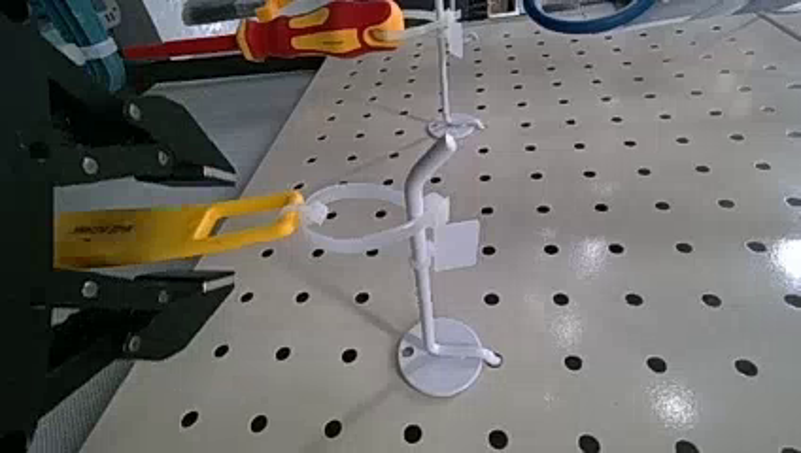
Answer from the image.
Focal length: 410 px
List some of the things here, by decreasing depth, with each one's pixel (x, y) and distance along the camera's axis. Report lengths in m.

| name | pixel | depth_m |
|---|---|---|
| red yellow screwdriver | [344, 29] | 0.229 |
| white pegboard | [635, 195] | 0.211 |

